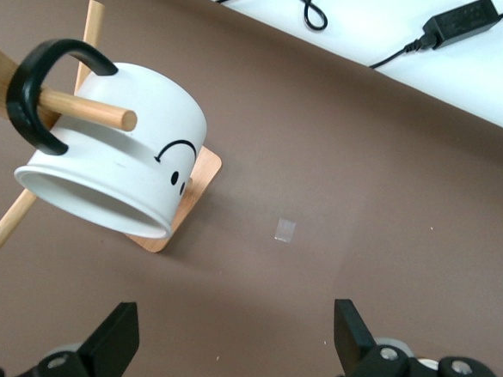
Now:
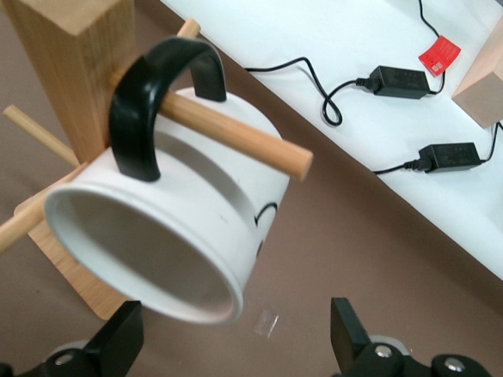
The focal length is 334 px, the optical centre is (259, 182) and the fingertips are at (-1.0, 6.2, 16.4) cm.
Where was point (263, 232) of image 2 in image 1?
[173, 164]
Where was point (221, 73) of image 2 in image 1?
[99, 54]
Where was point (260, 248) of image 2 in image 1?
[175, 177]
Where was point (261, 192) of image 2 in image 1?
[158, 136]
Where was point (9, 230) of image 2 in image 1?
[18, 205]
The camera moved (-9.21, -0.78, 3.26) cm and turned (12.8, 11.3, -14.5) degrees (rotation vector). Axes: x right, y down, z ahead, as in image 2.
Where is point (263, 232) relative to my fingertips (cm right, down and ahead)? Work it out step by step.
In image 1: (173, 164)
Lens distortion: small
With the camera's turn undone = (173, 164) rotated by (-12.8, -11.3, 14.5) degrees = (96, 208)
Parallax in x = 96 - 263 = -167 px
Pixels from centre = 96 - 259 = -163 px
Depth = (focal length × move right - pixels from centre × move ahead) / parallax = (334 × (-9.21) - (-163) × 3.26) / (-167) = (-3076.14 - (-531.38)) / (-167) = -2544.76 / (-167) = 15.2 cm
Right of the camera = (x - centre x) × depth / focal length = (263 - 259) × 15.2 / 334 = 0.2 cm
Down from the camera = (y - centre y) × depth / focal length = (232 - 182) × 15.2 / 334 = 2.3 cm
From the fingertips = (right, down, depth) - fingertips = (0.2, 2.3, 15.2) - (-1.0, 6.2, 16.4) = (1.2, -3.9, -1.2) cm
Between the fingers? no
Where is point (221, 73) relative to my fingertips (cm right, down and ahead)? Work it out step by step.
In image 1: (99, 54)
Lens distortion: small
With the camera's turn undone = (99, 54) rotated by (-12.8, -11.3, 14.5) degrees = (56, 80)
Parallax in x = 56 - 221 = -165 px
Pixels from centre = 56 - 259 = -203 px
Depth = (focal length × move right - pixels from centre × move ahead) / parallax = (334 × (-9.21) - (-203) × 3.26) / (-165) = (-3076.14 - (-661.78)) / (-165) = -2414.36 / (-165) = 14.6 cm
Right of the camera = (x - centre x) × depth / focal length = (221 - 259) × 14.6 / 334 = -1.7 cm
Down from the camera = (y - centre y) × depth / focal length = (73 - 182) × 14.6 / 334 = -4.8 cm
From the fingertips = (right, down, depth) - fingertips = (-1.7, -4.8, 14.6) - (-1.0, 6.2, 16.4) = (-0.7, -11.0, -1.8) cm
Between the fingers? no
